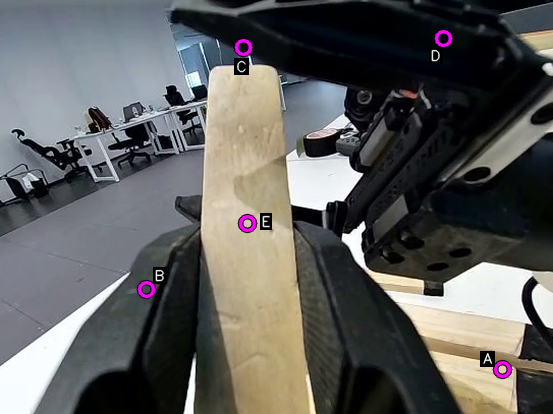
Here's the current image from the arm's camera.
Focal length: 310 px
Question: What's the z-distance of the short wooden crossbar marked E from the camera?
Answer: 9.2 cm

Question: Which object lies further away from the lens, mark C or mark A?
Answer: mark A

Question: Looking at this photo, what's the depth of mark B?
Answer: 6.3 cm

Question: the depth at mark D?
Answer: 7.4 cm

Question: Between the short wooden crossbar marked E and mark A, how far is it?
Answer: 24.8 cm

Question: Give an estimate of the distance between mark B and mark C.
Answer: 5.9 cm

